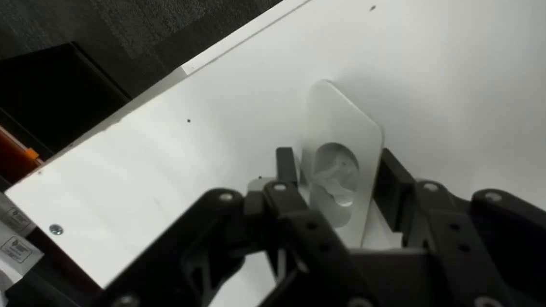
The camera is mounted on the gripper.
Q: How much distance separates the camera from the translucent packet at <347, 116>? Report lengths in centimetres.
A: Approximately 15.9 cm.
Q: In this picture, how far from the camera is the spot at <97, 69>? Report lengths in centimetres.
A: About 92.2 cm.
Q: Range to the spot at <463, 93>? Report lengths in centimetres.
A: 15.4 cm, roughly.
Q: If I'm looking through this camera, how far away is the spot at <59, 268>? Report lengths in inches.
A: Depth: 45.3 in.
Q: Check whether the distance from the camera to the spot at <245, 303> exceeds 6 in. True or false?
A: true
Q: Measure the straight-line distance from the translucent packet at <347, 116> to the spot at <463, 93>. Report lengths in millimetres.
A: Approximately 50 mm.
